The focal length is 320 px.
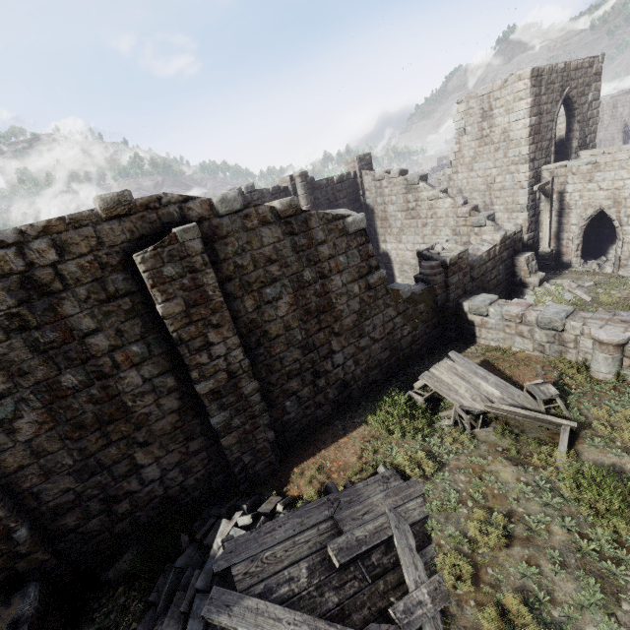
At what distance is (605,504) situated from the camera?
553 centimetres

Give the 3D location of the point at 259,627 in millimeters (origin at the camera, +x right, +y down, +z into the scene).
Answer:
(-774, 4349, 4383)

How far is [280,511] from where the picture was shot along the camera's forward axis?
7109mm

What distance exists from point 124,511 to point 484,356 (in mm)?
11480

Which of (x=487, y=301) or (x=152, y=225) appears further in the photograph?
(x=487, y=301)

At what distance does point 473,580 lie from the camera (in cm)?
525

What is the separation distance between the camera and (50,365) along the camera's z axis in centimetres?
589

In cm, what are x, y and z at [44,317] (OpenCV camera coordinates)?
(-489, 4, 570)

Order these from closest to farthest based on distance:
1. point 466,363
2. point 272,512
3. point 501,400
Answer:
point 272,512
point 501,400
point 466,363

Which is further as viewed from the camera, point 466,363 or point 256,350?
point 466,363

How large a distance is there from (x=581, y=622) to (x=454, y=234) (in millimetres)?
15110

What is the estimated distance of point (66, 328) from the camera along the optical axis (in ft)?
19.4

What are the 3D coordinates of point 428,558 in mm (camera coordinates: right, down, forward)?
(2070, 4435, 5734)

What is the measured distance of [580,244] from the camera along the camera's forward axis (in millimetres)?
16797

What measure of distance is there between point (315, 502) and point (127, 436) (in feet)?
14.1

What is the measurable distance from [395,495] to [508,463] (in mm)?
2728

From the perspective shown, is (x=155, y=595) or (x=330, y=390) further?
(x=330, y=390)

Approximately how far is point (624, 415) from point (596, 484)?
2.59 metres

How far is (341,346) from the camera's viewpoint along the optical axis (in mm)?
9836

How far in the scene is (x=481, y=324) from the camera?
11.6 m

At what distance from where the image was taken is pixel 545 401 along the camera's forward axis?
8.41 m

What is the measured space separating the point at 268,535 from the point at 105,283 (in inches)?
219

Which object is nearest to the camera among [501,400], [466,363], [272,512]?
[272,512]
